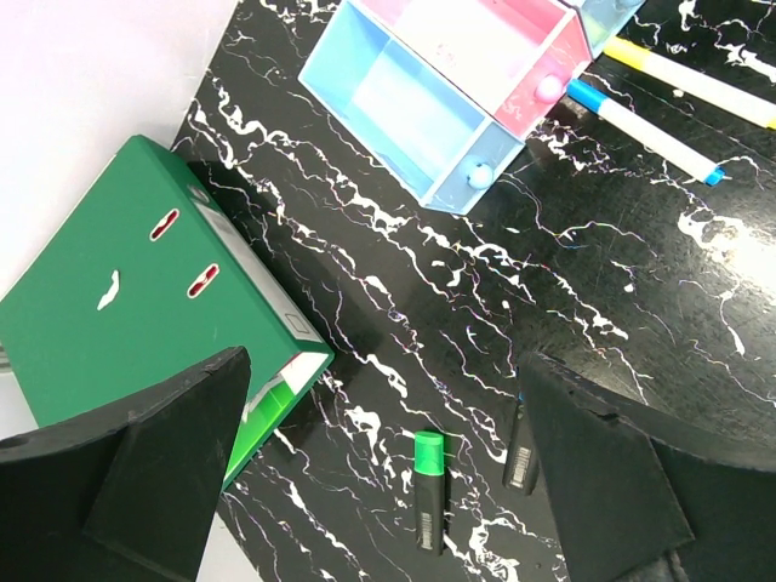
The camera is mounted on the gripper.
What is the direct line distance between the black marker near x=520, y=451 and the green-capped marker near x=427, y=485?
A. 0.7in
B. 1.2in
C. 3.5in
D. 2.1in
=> C
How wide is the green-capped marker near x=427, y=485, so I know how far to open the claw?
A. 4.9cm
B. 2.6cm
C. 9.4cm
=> B
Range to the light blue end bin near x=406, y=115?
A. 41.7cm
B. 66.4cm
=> A
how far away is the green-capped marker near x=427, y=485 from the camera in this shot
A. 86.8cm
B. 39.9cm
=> B
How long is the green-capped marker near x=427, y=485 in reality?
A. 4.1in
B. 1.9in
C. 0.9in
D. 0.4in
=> A
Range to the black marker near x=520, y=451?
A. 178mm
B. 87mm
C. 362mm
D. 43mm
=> C
